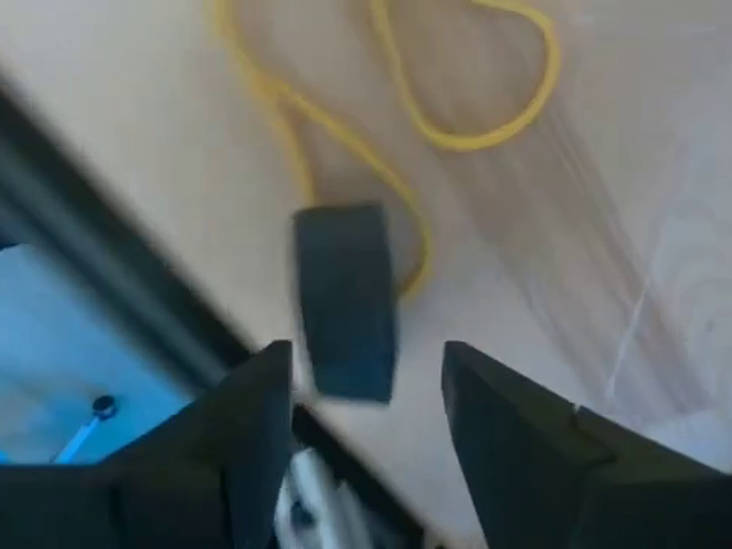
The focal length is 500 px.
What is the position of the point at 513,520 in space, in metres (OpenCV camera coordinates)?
(0.021, 0.036, 0.074)

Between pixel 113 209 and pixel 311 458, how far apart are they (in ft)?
0.309

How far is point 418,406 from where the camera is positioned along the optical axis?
0.468ft

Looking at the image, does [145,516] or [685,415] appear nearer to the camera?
[145,516]

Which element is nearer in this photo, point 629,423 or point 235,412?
point 235,412

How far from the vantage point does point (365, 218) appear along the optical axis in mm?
99

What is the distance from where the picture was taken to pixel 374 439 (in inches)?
5.98

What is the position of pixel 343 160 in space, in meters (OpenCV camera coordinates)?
(-0.005, -0.024, 0.103)

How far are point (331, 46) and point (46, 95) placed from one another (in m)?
0.062

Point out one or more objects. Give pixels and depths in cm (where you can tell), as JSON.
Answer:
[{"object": "dark band", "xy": [345, 298]}, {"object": "yellow band", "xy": [449, 92]}, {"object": "black frame rail", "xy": [66, 229], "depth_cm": 11.1}]

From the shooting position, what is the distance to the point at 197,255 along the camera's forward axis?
11.8 centimetres

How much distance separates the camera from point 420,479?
0.529 feet

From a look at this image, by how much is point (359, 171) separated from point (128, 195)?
5.4 cm

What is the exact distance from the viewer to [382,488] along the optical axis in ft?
0.544

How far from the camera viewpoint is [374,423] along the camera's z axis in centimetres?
14.8

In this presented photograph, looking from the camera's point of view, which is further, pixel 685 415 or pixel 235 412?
pixel 685 415

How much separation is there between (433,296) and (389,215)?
0.024 metres

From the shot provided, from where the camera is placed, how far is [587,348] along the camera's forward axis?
12.8cm
